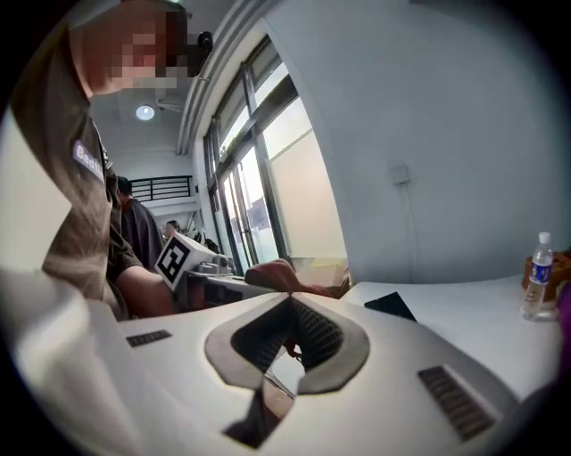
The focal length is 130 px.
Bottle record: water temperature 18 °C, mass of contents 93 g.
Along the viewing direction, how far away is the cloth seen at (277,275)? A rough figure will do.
6 inches

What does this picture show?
It shows a gripper's view over a white table in a bright room, with a person standing on the left and a plastic bottle on the right.

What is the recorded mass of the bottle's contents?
The recorded mass of the bottle's contents is 93 g.

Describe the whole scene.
A wide-angle view looks across a white table in a pale room with tall, dark-framed windows. A person in a dark brown shirt stands on the left, with a black-and-white marker near their arm, and a clear plastic bottle stands on the right. Dark, ridged gripper fingers are in the lower middle, and other people are in the background.

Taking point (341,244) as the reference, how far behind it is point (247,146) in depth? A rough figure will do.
25 inches

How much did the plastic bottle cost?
Can't tell from the photo.

